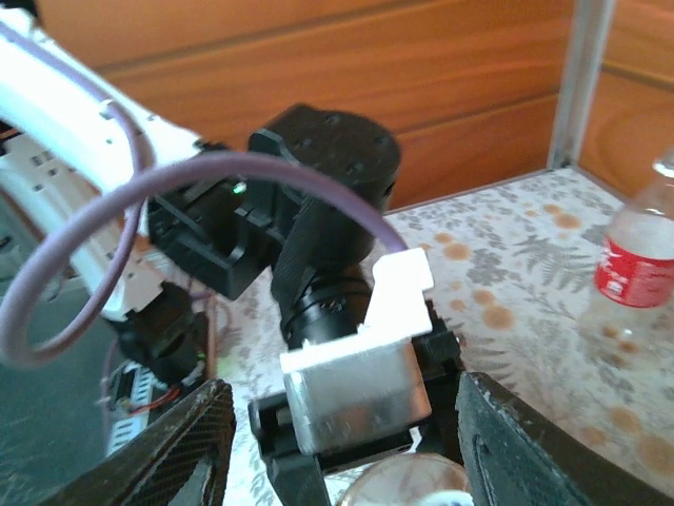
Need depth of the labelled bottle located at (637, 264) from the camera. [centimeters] 37.3
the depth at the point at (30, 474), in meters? 0.471
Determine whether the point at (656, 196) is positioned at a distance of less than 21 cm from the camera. No
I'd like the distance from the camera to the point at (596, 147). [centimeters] 78.2
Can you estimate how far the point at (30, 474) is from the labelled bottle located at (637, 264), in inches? 27.0
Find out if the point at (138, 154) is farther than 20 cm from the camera Yes
